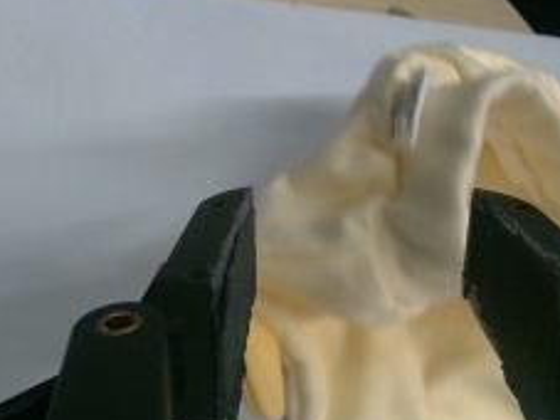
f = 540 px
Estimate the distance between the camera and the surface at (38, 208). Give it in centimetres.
16.4 cm
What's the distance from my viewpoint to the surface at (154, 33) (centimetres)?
23.0 cm
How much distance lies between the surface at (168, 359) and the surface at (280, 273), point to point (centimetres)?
10.1 cm
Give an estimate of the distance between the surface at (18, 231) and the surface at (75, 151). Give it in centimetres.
3.5 cm
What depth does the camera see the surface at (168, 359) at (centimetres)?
6.3 cm
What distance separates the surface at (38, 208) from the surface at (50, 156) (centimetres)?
2.0 cm
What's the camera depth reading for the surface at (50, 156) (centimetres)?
17.5 cm
